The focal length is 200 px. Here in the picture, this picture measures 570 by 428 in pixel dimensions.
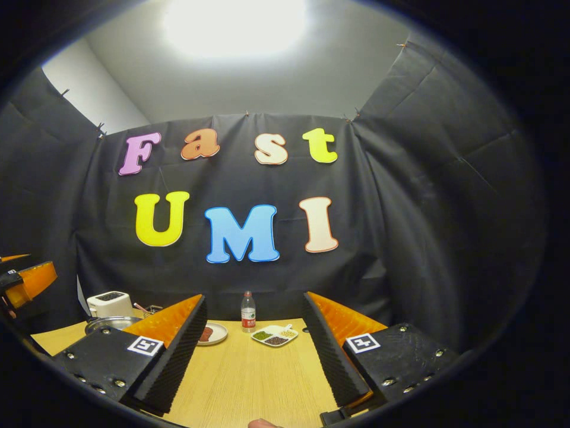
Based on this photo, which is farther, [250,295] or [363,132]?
[363,132]

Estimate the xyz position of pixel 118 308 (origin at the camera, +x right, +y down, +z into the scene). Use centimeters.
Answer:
(-66.5, 45.2, 46.1)

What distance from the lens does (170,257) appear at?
31.91 inches

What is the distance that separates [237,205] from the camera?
0.930 m

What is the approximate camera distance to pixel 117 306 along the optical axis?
0.462 metres

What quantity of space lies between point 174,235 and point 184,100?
7.843 feet

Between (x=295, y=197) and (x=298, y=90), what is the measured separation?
2138 millimetres

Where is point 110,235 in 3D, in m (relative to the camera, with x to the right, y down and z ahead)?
(-0.953, 0.133, 0.713)

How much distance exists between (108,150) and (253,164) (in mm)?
1023

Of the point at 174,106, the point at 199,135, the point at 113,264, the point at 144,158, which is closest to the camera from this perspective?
the point at 113,264

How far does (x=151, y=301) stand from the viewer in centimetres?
72.5

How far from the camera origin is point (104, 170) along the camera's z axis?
763 mm

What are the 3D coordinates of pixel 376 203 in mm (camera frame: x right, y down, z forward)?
(491, -64, 935)

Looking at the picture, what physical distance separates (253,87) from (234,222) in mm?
2242

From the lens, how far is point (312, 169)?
103.7 centimetres

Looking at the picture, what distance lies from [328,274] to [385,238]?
0.352 meters

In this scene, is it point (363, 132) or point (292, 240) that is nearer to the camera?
point (292, 240)

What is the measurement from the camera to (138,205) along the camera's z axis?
2.690 ft

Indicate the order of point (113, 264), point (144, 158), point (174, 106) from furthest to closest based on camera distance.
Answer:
point (174, 106) → point (144, 158) → point (113, 264)

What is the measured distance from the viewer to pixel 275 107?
2.378m

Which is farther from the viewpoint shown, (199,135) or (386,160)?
(199,135)

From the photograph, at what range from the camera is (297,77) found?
1.884 metres

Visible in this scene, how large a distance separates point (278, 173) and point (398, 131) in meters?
0.724
